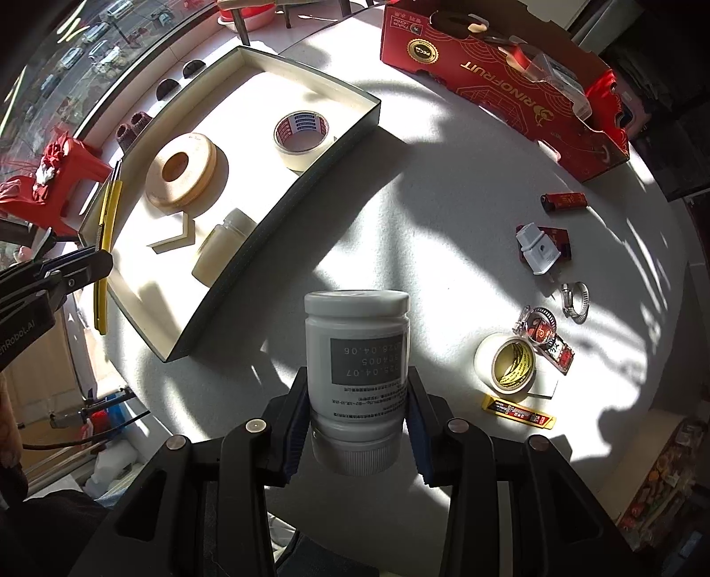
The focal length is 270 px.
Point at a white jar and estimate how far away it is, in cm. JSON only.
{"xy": [356, 331], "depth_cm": 8.3}
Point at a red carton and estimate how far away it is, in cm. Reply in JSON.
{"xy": [536, 107], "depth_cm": 17.9}
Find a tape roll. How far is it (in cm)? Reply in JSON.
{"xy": [504, 361], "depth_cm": 22.2}
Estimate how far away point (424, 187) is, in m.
0.22
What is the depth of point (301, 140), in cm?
21.7
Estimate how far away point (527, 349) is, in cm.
19.5
